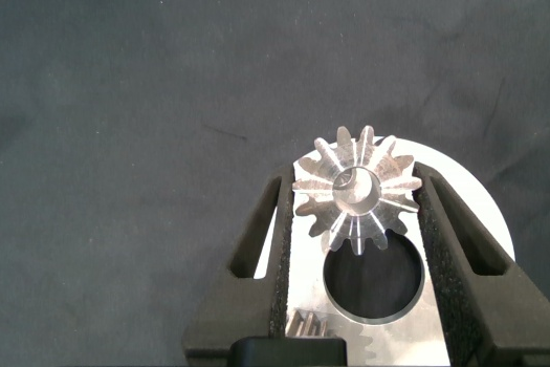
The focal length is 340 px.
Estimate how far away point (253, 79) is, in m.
0.181
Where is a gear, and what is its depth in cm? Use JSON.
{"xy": [359, 184], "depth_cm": 10.9}
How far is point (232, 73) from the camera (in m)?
0.182
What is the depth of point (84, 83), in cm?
18.9
